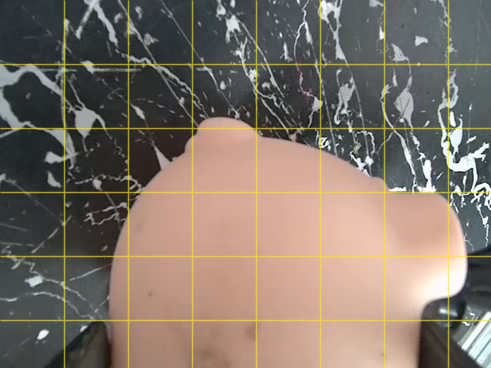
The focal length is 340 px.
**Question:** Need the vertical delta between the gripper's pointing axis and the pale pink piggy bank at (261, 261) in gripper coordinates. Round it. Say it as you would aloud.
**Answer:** up by three centimetres

